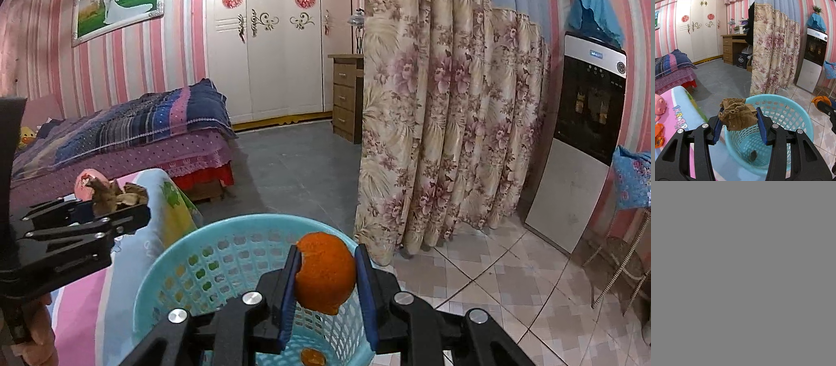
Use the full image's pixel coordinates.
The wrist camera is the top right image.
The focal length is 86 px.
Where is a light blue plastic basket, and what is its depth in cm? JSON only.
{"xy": [799, 116], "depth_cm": 22.6}
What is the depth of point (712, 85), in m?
1.29
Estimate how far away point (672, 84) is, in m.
0.78
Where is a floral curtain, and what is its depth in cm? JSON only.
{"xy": [775, 58], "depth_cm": 66.8}
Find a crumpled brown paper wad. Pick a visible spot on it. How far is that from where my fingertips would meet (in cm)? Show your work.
Where the fingertips would meet: pixel (739, 111), depth: about 13.1 cm
Crumpled brown paper wad: pixel (738, 115), depth: about 8.9 cm
Forward = object depth - fingertip depth = 8.9 - 13.1 = -4.2 cm
Right of the fingertips: about -0.1 cm
Down from the fingertips: about -0.6 cm
Total distance = sqrt(forward^2 + right^2 + down^2) = sqrt((-4.2)^2 + (-0.1)^2 + (-0.6)^2) = 4.2 cm
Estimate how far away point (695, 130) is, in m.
0.06
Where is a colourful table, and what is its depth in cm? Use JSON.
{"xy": [684, 111], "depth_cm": 23.7}
